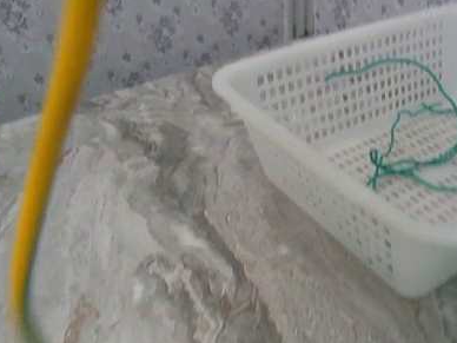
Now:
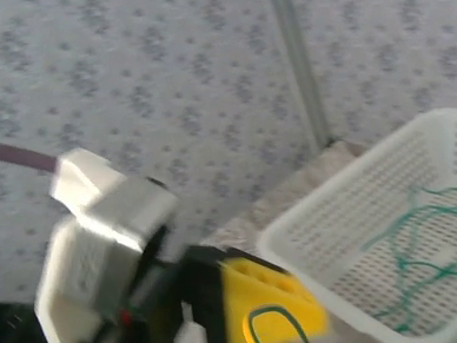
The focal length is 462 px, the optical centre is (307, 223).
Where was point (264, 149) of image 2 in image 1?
[228, 11]
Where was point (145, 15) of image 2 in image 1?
out of view
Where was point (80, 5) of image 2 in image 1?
out of view
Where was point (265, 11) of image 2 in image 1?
out of view
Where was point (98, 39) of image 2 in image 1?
out of view
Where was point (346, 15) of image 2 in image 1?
out of view
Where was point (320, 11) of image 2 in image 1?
out of view
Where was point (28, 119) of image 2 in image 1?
out of view
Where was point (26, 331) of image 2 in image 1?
moved
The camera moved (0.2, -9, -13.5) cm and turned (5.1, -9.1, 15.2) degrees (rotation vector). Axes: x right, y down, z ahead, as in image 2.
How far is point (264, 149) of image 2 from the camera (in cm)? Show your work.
In image 1: (228, 11)
Lens distortion: small
Without the rotation = (228, 11) rotated by (-5.1, 9.1, -15.2) degrees = (258, 79)
Parallax in y = 79 − 149 = -70 px
Pixels from centre = 79 − 223 = -144 px
Depth = (focal length × move down − pixels from centre × move ahead) / parallax = (462 × (-9) − (-144) × (-13.5)) / (-70) = (-4158 − 1944) / (-70) = -6102 / (-70) = 87.2 cm
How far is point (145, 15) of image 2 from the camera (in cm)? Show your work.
In image 1: out of view, so can't triangulate
Depth ≈ 66.3 cm
